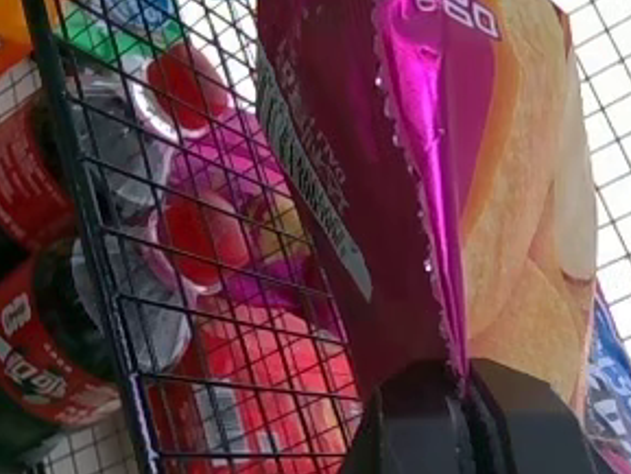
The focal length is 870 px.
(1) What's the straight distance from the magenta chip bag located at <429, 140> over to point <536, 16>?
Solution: 1.7 in
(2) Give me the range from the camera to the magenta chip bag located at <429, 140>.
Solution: 4.0 in
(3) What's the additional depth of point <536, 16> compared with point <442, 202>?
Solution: 1.3 in
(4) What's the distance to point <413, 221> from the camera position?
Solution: 3.9 in
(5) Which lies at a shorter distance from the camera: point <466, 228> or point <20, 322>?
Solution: point <466, 228>
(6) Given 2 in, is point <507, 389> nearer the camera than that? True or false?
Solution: false
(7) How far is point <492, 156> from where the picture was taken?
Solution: 4.5 in
